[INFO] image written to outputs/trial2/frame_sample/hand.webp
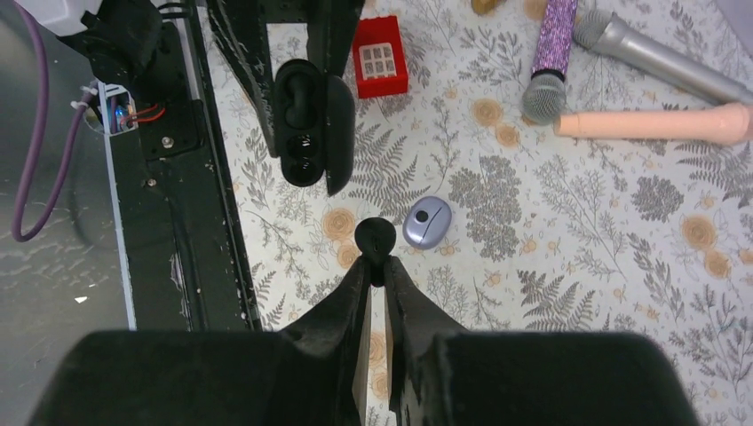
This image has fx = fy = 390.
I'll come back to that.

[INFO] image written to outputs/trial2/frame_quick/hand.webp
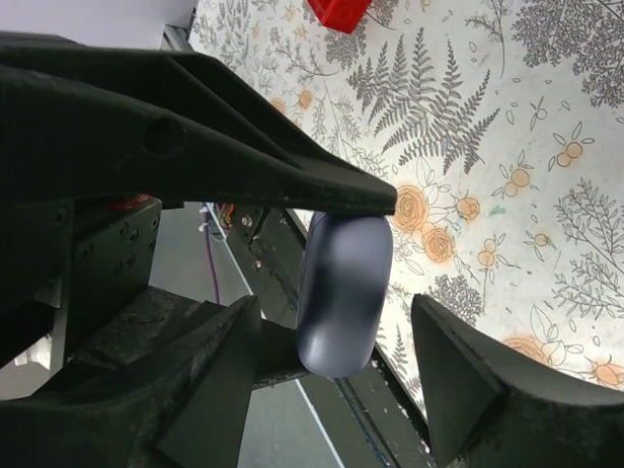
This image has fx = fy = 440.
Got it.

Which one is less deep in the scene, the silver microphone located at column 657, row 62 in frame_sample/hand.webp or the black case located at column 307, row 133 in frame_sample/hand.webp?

the black case

